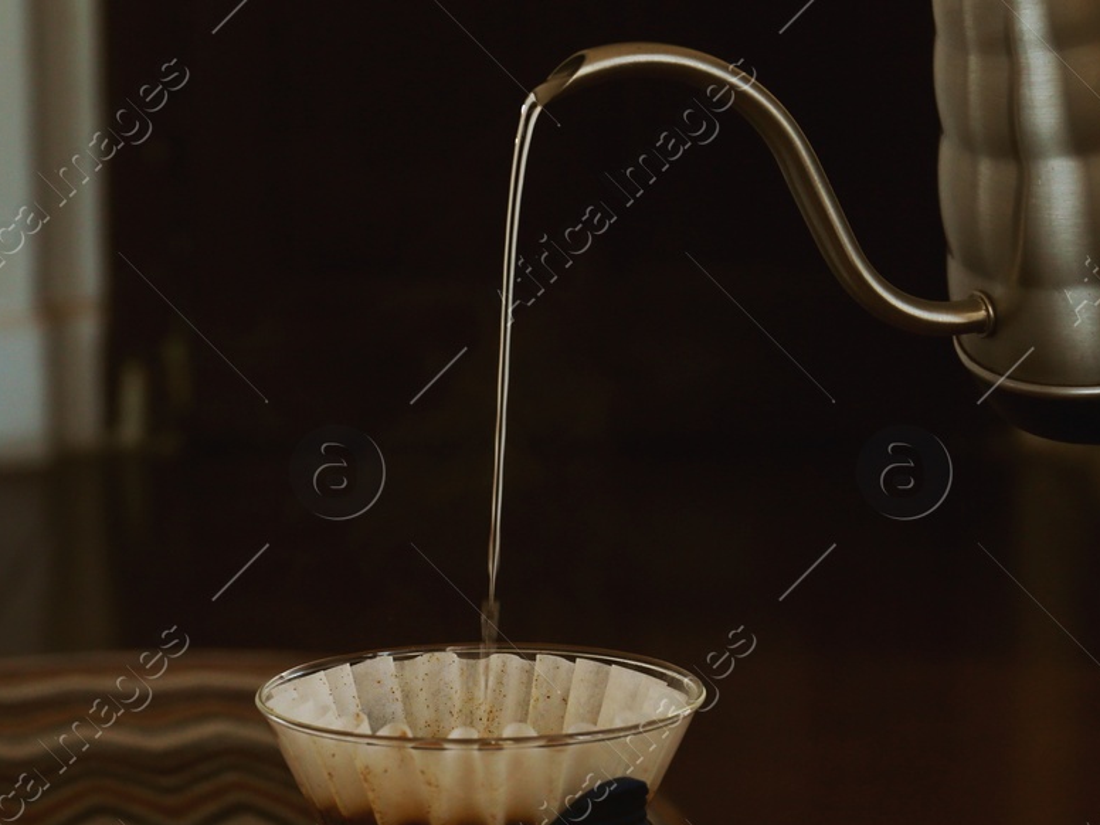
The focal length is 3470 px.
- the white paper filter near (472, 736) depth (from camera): 36.5 in
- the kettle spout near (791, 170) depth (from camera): 39.9 in
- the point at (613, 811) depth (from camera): 37.9 in
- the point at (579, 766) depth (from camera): 37.2 in
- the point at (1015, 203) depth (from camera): 38.0 in
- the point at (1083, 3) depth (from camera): 37.1 in
